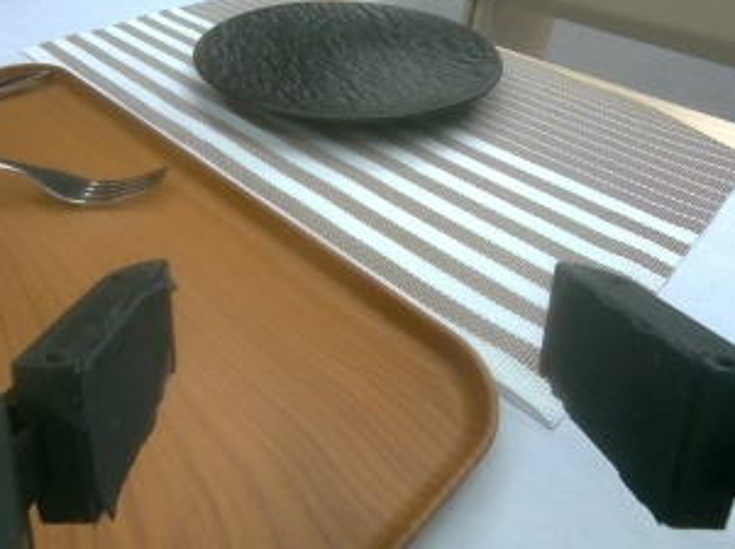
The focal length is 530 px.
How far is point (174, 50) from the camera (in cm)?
41.7
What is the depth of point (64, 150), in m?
0.296
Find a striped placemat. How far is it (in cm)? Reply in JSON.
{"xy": [455, 201], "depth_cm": 27.5}
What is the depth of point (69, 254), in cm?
23.2
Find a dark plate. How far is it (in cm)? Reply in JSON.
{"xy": [350, 62], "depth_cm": 38.0}
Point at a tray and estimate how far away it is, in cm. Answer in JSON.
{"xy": [325, 428], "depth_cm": 17.5}
